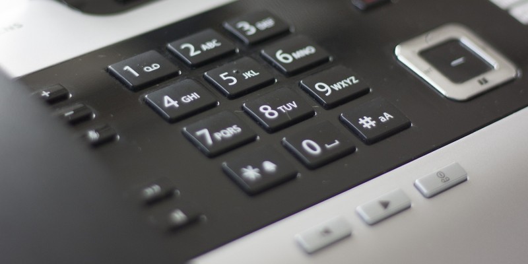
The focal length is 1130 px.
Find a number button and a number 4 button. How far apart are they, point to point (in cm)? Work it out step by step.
Number button: at (219, 133), depth ≈ 24.7 cm
Number 4 button: at (181, 100), depth ≈ 25.4 cm
Gap across the image ≈ 1.2 cm
Depth gap = 25.4 − 24.7 = 0.7 cm
Straight-line distance = √(gap across the image² + depth gap²) = √(1.2² + 0.7²) = 1.4 cm
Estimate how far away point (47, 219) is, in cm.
21.8
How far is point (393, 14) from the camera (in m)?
0.294
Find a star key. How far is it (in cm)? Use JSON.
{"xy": [259, 170], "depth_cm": 24.1}
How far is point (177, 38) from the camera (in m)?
0.278
